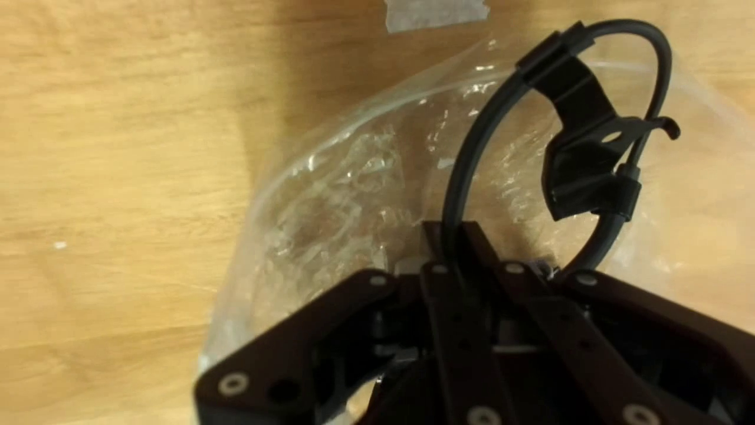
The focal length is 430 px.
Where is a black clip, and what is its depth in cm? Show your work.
Location: (586, 188)
Endpoints: (517, 68), (638, 195)
Size in the image = sqrt((638 - 517)^2 + (195 - 68)^2) = 175 px
True size: about 6.3 cm
Depth = focal length * true size / size in the image = 430 * 6.3 / 175 = 15.5 cm
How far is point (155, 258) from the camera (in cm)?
23.1
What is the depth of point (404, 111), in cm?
19.7
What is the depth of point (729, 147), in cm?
22.8
